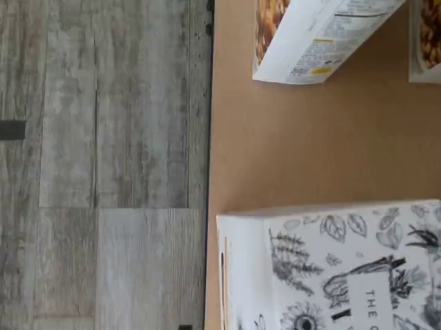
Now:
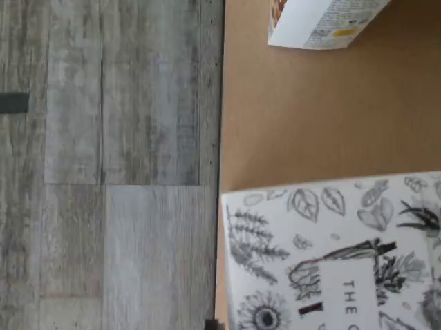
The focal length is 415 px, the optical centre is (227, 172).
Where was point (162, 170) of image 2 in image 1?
[153, 193]
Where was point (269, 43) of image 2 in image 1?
[253, 78]
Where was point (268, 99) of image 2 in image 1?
[253, 129]
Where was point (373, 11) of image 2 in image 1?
[346, 53]
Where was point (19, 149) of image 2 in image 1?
[15, 174]
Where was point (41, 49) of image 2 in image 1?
[38, 79]
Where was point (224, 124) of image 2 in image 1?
[213, 151]
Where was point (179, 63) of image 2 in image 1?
[169, 94]
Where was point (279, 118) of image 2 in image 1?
[263, 146]
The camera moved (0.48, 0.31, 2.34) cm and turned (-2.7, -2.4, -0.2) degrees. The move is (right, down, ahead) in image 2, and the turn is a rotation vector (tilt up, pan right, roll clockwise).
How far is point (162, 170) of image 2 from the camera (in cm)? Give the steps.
Match in image 1: (153, 193)
Lens distortion: small
Without the rotation = (153, 193) rotated by (2.7, 2.4, 0.2) degrees = (171, 173)
Parallax in x = 171 − 162 = 9 px, too small to triangulate
Estimated depth ≈ 37.2 cm
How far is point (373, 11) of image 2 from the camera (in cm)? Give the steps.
Match in image 1: (346, 53)
Lens distortion: small
Without the rotation = (346, 53) rotated by (2.7, 2.4, 0.2) degrees = (367, 30)
Parallax in y = 30 − 11 = 19 px
Pixels from centre = 30 − 172 = -142 px
Depth = (focal length × move down − pixels from centre × move ahead) / parallax = (415 × 0.31 − (-142) × 2.34) / 19 = (128.65 − (-332.28)) / 19 = 460.93 / 19 = 24.3 cm
